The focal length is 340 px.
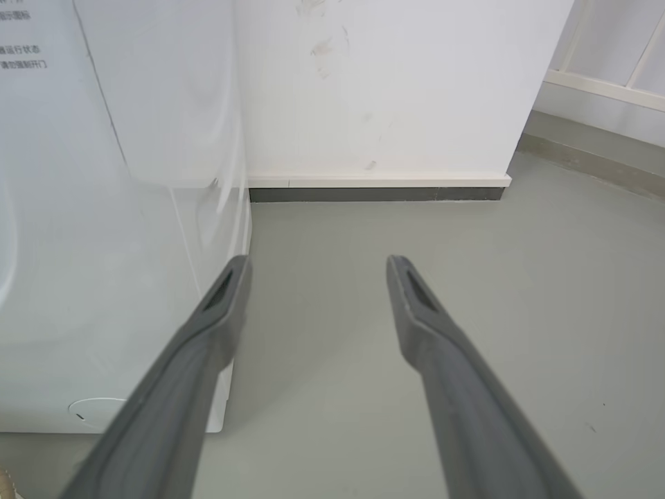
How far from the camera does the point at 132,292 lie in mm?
258

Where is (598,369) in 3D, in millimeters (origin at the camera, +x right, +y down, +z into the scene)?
(437, 198, 579)

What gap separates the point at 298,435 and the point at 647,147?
56.16 inches

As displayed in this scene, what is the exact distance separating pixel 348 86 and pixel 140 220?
62.8cm

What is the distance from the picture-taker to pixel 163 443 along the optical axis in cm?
5.9

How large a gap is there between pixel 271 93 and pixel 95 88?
24.31 inches

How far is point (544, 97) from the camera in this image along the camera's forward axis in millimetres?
1283

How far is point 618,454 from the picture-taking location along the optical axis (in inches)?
18.57

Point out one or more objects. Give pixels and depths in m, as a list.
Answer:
- skirting board (377, 182): 0.864 m

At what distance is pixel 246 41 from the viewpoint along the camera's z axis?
65.8cm

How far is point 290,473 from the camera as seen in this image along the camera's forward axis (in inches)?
17.38

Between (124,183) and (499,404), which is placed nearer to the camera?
(499,404)

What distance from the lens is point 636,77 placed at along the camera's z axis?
43.79 inches

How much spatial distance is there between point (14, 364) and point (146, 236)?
0.236 meters

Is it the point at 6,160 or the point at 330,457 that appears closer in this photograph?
the point at 6,160

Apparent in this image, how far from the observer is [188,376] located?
7.1 centimetres

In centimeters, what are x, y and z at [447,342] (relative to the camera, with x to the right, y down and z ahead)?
(2.7, 2.2, 8.2)

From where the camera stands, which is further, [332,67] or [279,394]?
[332,67]
